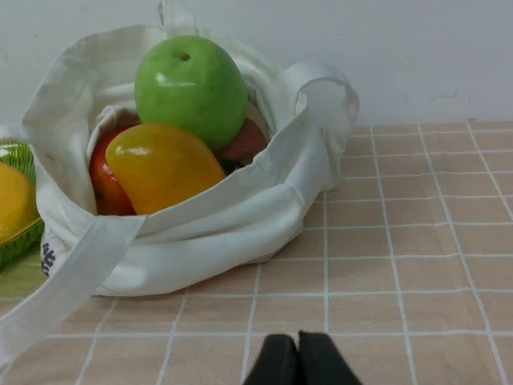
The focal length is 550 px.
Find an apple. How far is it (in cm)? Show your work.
Position in the image: (189, 87)
Edge pixels: (140, 66), (247, 110)
Apparent size = √((247 - 140)² + (110 - 66)²) = 116 px
Physical size ≈ 7.9 cm
Depth = focal length · physical size / apparent size = 550 · 7.9 / 116 = 37.5 cm
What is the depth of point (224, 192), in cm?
33.7
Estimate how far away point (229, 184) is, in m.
0.337
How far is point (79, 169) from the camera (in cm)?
39.9
